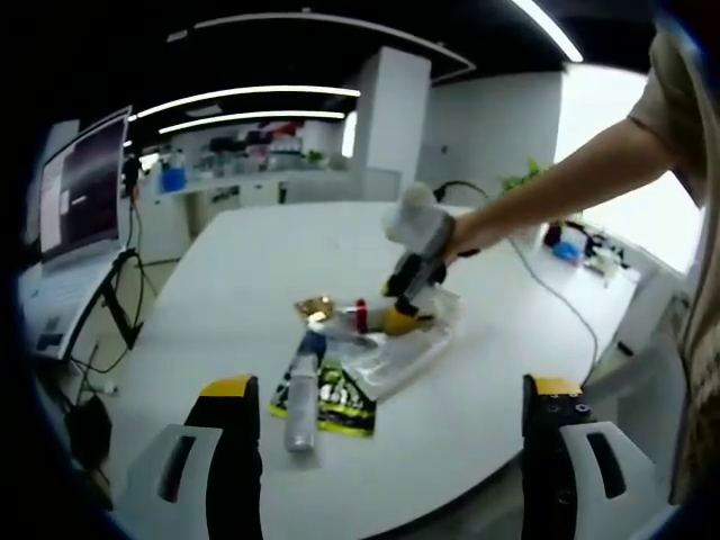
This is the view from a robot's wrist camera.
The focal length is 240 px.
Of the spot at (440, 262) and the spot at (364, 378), the spot at (364, 378) is lower.
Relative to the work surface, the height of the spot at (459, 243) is 15.0 cm.
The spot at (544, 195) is 23.5 cm above the work surface.
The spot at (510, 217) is 19.5 cm above the work surface.
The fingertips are 13.5 cm off the work surface.
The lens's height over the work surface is 23.8 cm.
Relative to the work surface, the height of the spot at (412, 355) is 2.4 cm.
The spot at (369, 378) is 1.7 cm above the work surface.
